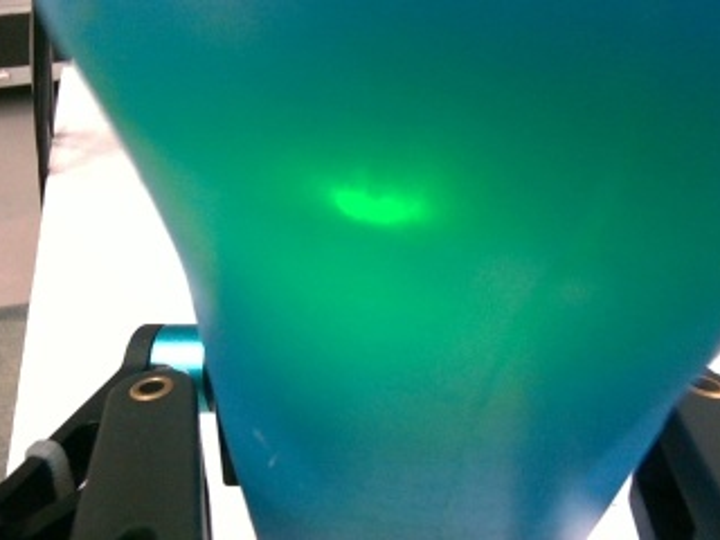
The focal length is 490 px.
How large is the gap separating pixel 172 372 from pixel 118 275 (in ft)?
0.54

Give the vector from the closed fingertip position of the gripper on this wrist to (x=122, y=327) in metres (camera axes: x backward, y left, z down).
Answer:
(-0.086, 0.104, 0.015)

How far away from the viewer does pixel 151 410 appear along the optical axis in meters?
0.07

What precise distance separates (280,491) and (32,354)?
0.17 meters

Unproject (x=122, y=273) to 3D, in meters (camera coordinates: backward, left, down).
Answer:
(-0.221, 0.109, 0.002)

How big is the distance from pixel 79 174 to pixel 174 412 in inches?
10.24

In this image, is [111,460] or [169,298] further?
[169,298]

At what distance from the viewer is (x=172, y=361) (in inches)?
3.44

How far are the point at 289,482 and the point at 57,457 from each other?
36 millimetres

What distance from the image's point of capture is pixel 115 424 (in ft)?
0.21

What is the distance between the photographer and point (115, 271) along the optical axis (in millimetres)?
222

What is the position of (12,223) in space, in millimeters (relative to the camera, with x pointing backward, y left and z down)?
(-1399, 1030, -137)

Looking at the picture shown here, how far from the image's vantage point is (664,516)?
0.230 feet

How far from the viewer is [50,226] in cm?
24.3

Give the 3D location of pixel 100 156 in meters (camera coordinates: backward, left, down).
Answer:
(-0.289, 0.158, -0.069)

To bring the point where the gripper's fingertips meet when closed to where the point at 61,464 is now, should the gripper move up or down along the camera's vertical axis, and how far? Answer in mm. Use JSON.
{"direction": "down", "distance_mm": 21}

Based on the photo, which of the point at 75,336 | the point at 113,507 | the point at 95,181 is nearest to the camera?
the point at 113,507

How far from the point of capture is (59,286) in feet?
0.70

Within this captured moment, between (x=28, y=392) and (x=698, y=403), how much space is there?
20.3 centimetres

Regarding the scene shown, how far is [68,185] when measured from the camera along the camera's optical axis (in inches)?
10.56

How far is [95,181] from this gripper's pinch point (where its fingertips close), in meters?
0.23

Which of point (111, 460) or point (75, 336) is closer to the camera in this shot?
point (111, 460)

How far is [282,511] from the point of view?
0.234 ft

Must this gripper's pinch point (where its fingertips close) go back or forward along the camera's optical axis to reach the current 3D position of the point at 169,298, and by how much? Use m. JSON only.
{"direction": "forward", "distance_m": 0.099}

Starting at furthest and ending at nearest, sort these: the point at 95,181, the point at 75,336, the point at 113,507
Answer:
the point at 95,181 > the point at 75,336 > the point at 113,507

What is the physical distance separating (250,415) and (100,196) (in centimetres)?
24.3

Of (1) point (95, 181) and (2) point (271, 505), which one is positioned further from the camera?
(1) point (95, 181)
